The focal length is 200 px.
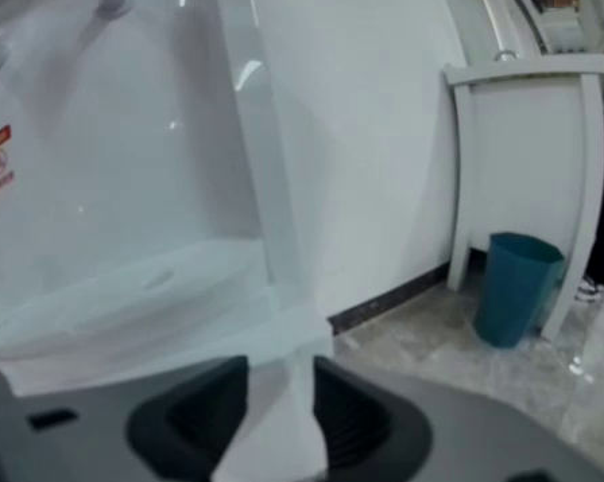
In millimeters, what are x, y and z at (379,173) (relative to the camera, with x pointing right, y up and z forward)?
(198, 173, 501)

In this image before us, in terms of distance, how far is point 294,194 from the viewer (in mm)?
422

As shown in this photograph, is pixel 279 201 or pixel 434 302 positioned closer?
pixel 279 201

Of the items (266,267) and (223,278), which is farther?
(266,267)

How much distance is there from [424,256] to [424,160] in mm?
319

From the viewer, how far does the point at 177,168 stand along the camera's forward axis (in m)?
0.113

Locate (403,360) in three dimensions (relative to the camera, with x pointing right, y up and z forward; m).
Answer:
(0.290, -0.321, 0.484)

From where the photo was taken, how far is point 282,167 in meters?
0.117

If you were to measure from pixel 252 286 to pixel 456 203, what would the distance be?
33.83 inches

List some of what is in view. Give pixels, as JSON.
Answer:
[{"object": "water dispenser", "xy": [95, 163]}, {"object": "bin", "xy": [518, 287]}, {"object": "floor", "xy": [475, 373]}, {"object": "counter", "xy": [521, 138]}]

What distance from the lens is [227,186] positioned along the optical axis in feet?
0.392

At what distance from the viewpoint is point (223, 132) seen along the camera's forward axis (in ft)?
0.354

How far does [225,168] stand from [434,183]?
0.699 m

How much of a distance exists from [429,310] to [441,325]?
0.079 meters

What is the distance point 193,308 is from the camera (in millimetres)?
91

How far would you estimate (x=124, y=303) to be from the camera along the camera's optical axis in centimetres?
7.4

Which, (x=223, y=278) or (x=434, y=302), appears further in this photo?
(x=434, y=302)

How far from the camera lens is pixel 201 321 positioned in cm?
9.6
